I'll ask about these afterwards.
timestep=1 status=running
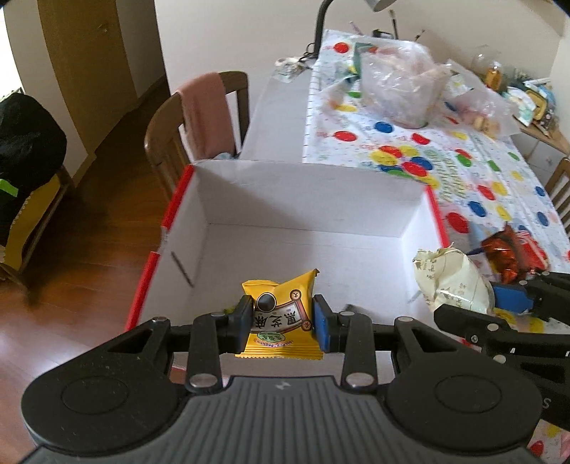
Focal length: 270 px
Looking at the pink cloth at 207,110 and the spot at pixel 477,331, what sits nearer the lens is the spot at pixel 477,331.
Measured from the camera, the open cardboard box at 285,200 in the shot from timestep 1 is 300 mm away.
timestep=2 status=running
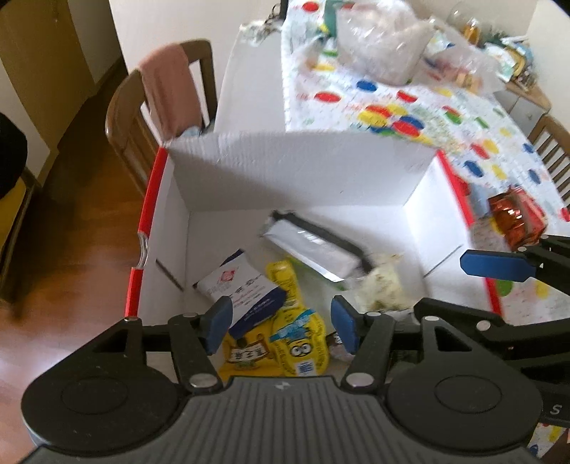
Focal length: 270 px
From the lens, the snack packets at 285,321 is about 223 mm away.
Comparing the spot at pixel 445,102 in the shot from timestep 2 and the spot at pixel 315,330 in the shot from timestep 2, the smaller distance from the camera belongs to the spot at pixel 315,330 in the shot from timestep 2.
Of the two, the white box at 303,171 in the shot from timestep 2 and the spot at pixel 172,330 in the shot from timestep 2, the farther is the white box at 303,171 in the shot from timestep 2.
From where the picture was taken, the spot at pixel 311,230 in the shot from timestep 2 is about 242 mm away.
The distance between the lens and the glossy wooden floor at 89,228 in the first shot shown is 1192 mm.
